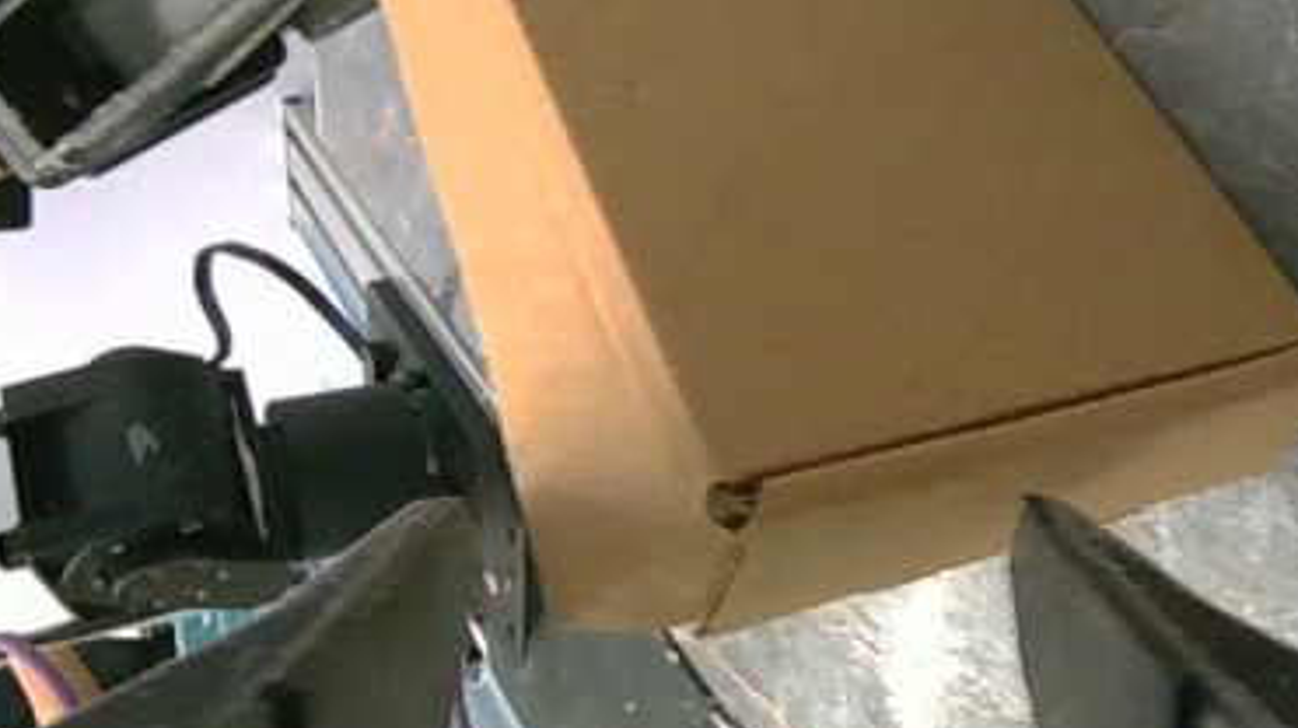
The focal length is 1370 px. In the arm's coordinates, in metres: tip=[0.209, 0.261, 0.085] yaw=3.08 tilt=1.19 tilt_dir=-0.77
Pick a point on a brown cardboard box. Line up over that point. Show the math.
Brown cardboard box: pixel (844, 257)
Going straight down, the gripper lands at: (735, 530)
Offset right in the picture ≈ -0.002 m
Offset up in the picture ≈ 0.029 m
Picture right, in the arm's axes = (cos(yaw), sin(yaw)) = (cos(3.08), sin(3.08)) = (-0.998, 0.062)
Picture up, in the arm's axes = (-sin(yaw), cos(yaw)) = (-0.062, -0.998)
Move = offset right * picture right + offset up * picture up = -0.002 * (-0.998, 0.062) + 0.029 * (-0.062, -0.998) = (0.000, -0.029) m
Goal = tip + move = (0.209, 0.261) + (0.000, -0.029) = (0.209, 0.232) m
Length of the move = sqrt(0.000^2 + (-0.029)^2) = 0.029 m
Lined up before moving (within 0.02 m)? 0.029 >= 0.02, so no
